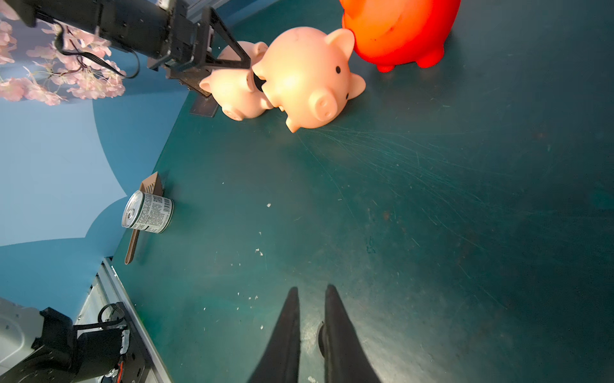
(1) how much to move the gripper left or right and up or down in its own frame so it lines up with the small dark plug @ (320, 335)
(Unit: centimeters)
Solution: Right: 1.3 cm, down: 13.9 cm.
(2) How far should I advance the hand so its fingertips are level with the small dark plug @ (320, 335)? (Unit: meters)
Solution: 0.065 m.
